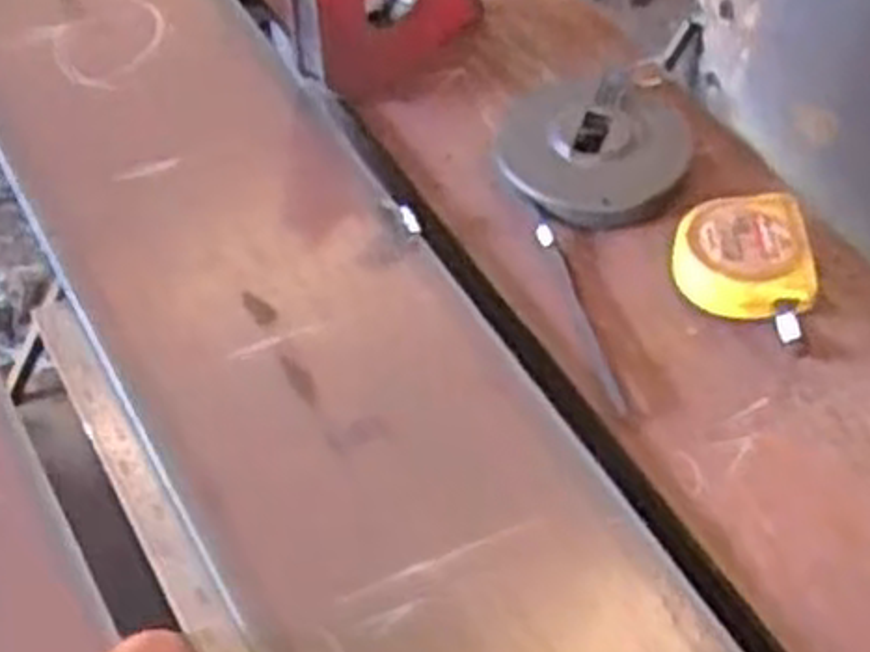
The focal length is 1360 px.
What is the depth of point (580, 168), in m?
0.761
